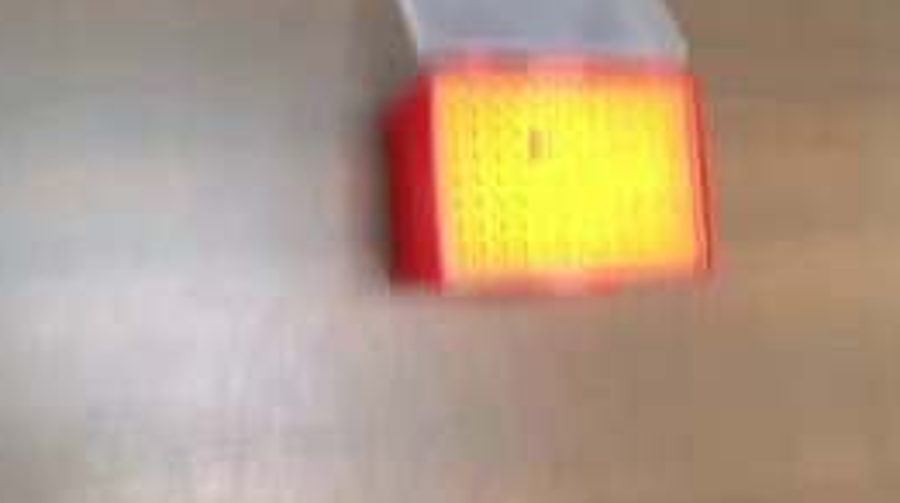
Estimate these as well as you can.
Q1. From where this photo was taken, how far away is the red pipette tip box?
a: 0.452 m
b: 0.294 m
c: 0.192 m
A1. a

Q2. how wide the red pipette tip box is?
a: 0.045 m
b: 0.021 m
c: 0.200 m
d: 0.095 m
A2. d

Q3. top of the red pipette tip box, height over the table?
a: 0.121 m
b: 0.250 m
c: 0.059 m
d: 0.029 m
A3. c

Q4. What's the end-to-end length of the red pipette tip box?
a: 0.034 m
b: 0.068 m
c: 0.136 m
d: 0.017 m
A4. c

